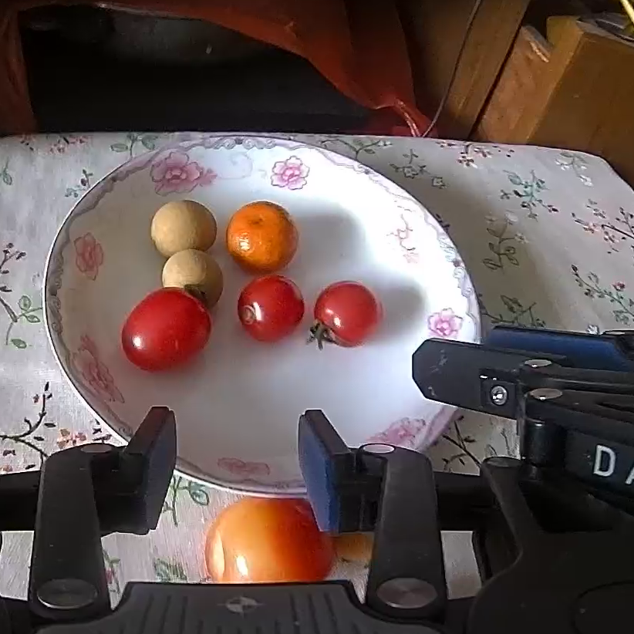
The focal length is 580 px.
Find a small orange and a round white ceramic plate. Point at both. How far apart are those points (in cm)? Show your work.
Small orange: at (261, 237), depth ~ 25.5 cm
Round white ceramic plate: at (240, 397), depth ~ 23.2 cm
Gap across the image ~ 6.7 cm
Depth gap = 25.5 - 23.2 = 2.3 cm
Total distance = sqrt(gap across the image**2 + depth gap**2) = sqrt(6.7**2 + 2.3**2) = 7.1 cm
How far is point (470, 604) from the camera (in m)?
0.059
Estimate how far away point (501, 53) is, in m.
0.412
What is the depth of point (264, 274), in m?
0.263
